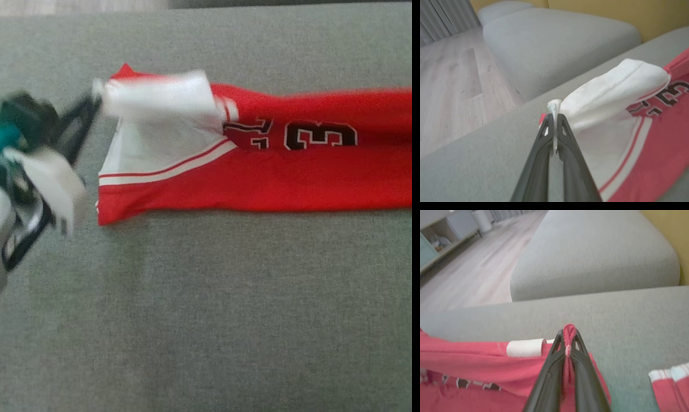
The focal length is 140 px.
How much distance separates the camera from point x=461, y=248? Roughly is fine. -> Looks like 251 cm.
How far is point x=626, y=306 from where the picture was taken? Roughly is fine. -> Somewhere near 23 cm.
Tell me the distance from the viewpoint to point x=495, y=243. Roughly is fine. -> Somewhere near 214 cm.
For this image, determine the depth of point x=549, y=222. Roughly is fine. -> It's about 76 cm away.
